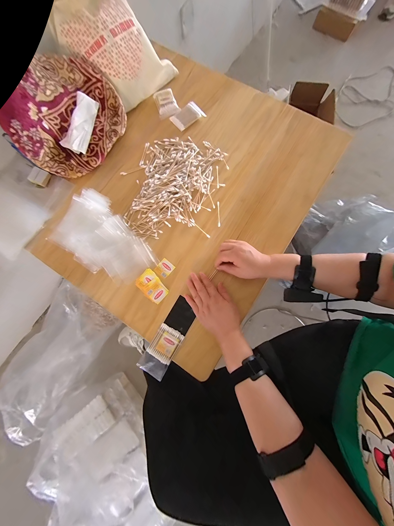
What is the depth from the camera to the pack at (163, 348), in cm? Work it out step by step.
Edges: (174, 329), (148, 373)
Actual span parallel to the image plane ≈ 12.1 cm
Apparent span = sqrt((174 - 148)^2 + (373 - 329)^2) = 51 px
Focal length ≈ 180 px
Depth = focal length * actual span / apparent span = 180 * 12.1 / 51 = 42.7 cm
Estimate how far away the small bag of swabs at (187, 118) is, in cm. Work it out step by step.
Edges: (175, 126), (199, 108)
Actual span parallel to the image plane ≈ 8.9 cm
Apparent span = sqrt((199 - 175)^2 + (126 - 108)^2) = 30 px
Depth = focal length * actual span / apparent span = 180 * 8.9 / 30 = 53.4 cm
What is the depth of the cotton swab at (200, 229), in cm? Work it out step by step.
Edges: (190, 218), (209, 238)
Actual span parallel to the image plane ≈ 7.2 cm
Apparent span = sqrt((209 - 190)^2 + (238 - 218)^2) = 28 px
Depth = focal length * actual span / apparent span = 180 * 7.2 / 28 = 46.3 cm
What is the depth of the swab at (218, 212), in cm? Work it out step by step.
Edges: (218, 201), (219, 227)
Actual span parallel to the image plane ≈ 7.0 cm
Apparent span = sqrt((219 - 218)^2 + (227 - 201)^2) = 26 px
Depth = focal length * actual span / apparent span = 180 * 7.0 / 26 = 48.5 cm
